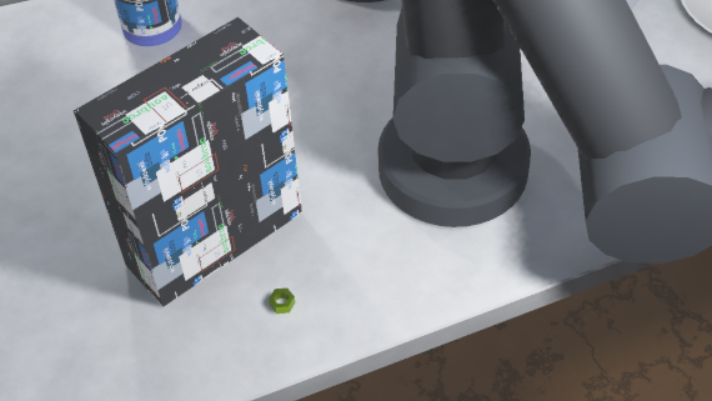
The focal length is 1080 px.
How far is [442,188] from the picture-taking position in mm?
955

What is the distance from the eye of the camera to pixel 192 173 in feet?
2.77

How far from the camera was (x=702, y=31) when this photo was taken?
3.678 ft

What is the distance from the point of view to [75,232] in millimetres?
982

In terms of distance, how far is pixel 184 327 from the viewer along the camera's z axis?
0.91 metres

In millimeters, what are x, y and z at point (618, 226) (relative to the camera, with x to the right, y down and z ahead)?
(198, 20, 813)

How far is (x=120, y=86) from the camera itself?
81.5cm

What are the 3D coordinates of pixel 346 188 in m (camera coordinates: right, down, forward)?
(-0.009, -0.012, 1.005)

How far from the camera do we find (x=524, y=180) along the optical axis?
0.97 m

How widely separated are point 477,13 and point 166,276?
33.7cm

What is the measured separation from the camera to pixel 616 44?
0.76 m

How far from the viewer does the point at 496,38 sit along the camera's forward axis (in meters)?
0.85

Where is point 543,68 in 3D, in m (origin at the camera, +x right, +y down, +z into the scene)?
(0.136, -0.096, 0.779)
